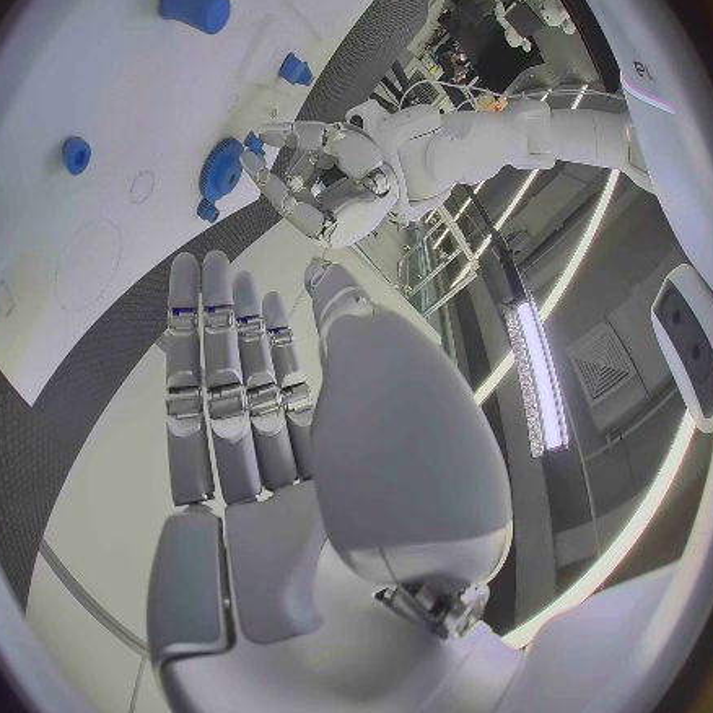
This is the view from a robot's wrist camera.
**Question:** Quick sanity check: the point at 244,231 more than 10 in out from the camera?
**Answer:** yes

**Question:** depth of the point at 271,275
**Answer:** 40.5 in

**Question:** depth of the point at 313,334
**Answer:** 43.3 in

**Question:** Ranking the point at 386,293 and the point at 295,319 by distance from the camera, which comes out farther?
**Answer:** the point at 386,293

**Question:** Estimate the distance that separates the point at 271,275 and the point at 503,261.
**Answer:** 40.2 in

**Question:** Which has more distance from the camera: the point at 503,261 or the point at 305,306?
**Answer:** the point at 305,306

**Question:** If you measured straight from the point at 313,334 to the point at 305,306 with a ruler, what would you get?
**Answer:** 4.8 in

